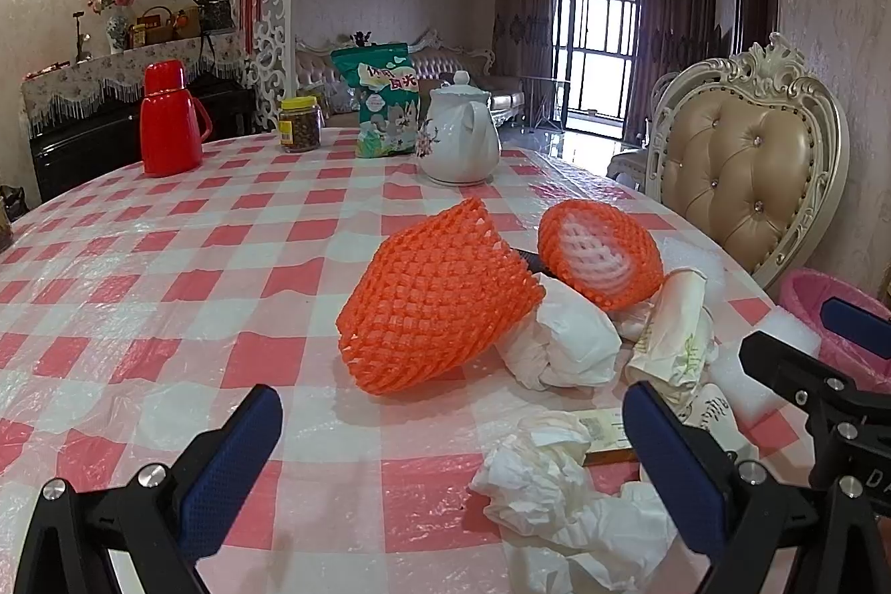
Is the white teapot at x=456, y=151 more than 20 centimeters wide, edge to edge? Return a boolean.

false

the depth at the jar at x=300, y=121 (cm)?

74.9 centimeters

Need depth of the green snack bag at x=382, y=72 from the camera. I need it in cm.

69.9 centimeters

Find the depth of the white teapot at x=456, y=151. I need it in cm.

55.9 centimeters

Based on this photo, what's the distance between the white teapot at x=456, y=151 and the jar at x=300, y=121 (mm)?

389 millimeters

